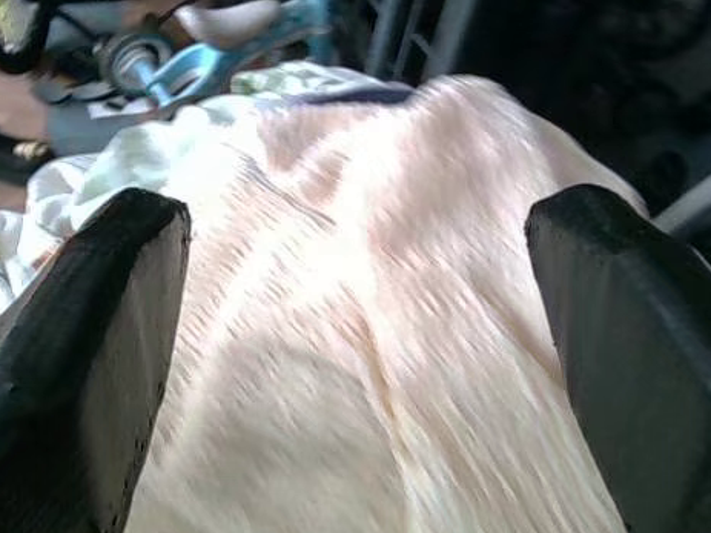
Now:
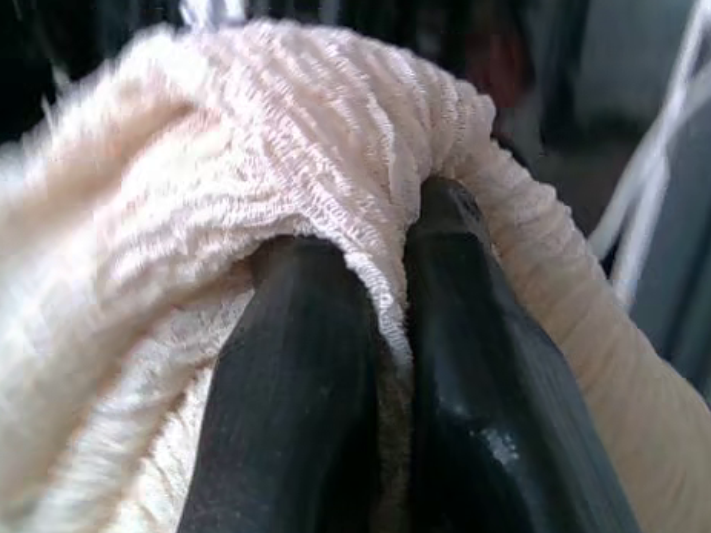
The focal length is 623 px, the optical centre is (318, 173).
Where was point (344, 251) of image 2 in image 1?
moved
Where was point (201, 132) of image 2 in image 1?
moved
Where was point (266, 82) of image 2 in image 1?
moved
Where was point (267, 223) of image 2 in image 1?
moved
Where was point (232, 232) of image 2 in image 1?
moved
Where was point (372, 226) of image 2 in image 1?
moved
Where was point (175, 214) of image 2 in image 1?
moved
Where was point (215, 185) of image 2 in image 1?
moved
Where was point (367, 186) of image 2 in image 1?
moved
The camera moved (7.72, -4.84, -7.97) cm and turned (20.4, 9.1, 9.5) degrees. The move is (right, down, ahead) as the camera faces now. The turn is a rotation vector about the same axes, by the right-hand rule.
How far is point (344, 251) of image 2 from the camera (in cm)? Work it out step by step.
Match in image 1: it moved, so can't triangulate
Depth ≈ 6.9 cm
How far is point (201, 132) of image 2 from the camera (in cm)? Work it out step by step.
Match in image 1: it moved, so can't triangulate
Depth ≈ 8.6 cm
